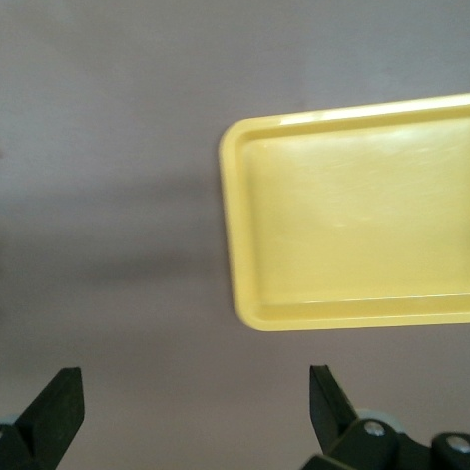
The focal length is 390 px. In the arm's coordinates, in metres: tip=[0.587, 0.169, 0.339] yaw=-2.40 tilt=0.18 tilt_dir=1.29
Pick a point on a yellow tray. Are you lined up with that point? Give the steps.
Yellow tray: pixel (377, 215)
Where the gripper would land: (252, 223)
Offset right in the picture ≈ 0.152 m
Offset up in the picture ≈ 0.011 m
Picture right, in the arm's axes = (cos(yaw), sin(yaw)) = (cos(-2.40), sin(-2.40)) = (-0.737, -0.675)
Picture up, in the arm's axes = (-sin(yaw), cos(yaw)) = (0.675, -0.737)
Move = offset right × picture right + offset up × picture up = 0.152 × (-0.737, -0.675) + 0.011 × (0.675, -0.737) = (-0.105, -0.111) m
Goal = tip + move = (0.587, 0.169) + (-0.105, -0.111) = (0.482, 0.058) m
Length of the move = √((-0.105)² + (-0.111)²) = 0.153 m
Lined up (within 0.02 m)? 0.153 ≥ 0.02, so no
